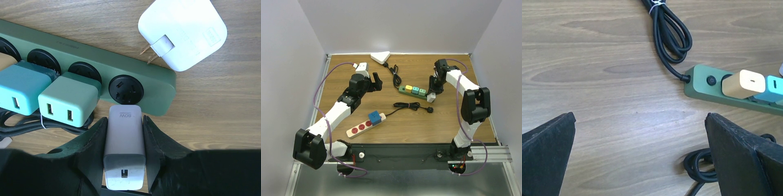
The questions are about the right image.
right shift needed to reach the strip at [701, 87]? Yes.
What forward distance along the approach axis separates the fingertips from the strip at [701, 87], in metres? 0.146 metres.
